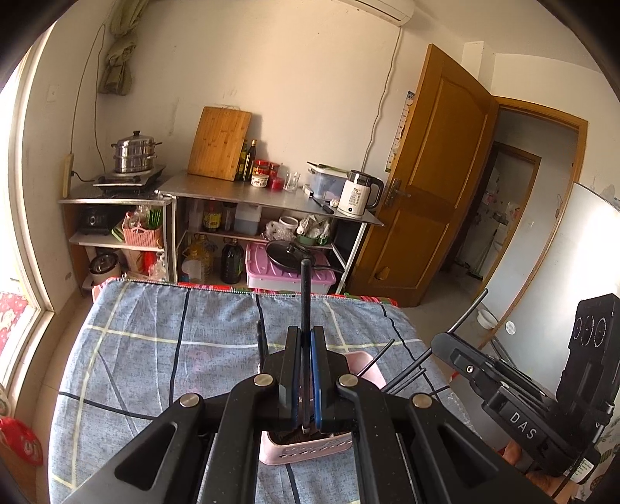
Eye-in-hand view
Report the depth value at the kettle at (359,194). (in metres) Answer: 1.167 metres.
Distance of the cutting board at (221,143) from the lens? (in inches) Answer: 47.1 inches.
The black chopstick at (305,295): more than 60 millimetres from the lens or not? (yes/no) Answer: Yes.
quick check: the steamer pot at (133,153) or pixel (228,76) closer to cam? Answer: The steamer pot at (133,153).
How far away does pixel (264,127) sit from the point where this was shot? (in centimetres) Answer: 125.7 centimetres.
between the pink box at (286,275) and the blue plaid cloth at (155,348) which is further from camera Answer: The pink box.
